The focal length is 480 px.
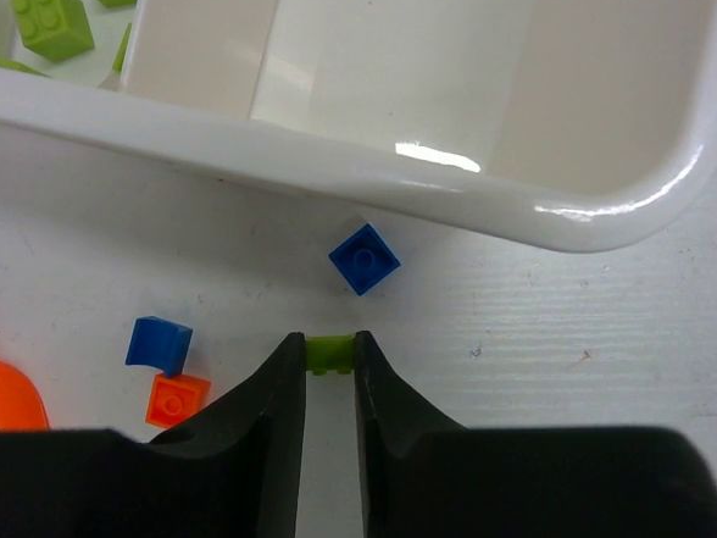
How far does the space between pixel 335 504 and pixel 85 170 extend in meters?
0.140

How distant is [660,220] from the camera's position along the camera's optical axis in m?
0.054

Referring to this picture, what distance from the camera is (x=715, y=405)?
142mm

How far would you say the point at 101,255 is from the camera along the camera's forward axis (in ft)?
0.533

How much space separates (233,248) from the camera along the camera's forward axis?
0.158m

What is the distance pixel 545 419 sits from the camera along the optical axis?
0.147 metres

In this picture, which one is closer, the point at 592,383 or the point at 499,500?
the point at 499,500

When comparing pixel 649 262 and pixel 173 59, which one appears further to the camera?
pixel 649 262

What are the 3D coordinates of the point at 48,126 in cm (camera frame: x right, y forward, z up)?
(-4.1, 6.3, 1.9)

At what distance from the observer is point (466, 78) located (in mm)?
145

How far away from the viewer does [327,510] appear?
0.154 metres

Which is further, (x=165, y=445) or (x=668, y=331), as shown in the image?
(x=668, y=331)

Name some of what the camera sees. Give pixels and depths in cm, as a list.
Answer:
- blue brick (365,258): 14.5 cm
- green bricks (51,18): 14.4 cm
- lime green brick (331,353): 14.8 cm
- tabletop (566,350): 14.7 cm
- white tray (359,179): 5.8 cm

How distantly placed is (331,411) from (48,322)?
104 mm

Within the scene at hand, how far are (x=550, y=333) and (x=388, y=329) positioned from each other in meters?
0.049

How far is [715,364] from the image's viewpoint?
0.142m

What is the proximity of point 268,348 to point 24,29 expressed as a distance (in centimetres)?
12.3

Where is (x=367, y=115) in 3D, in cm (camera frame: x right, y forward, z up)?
(0.3, 14.9, 4.7)
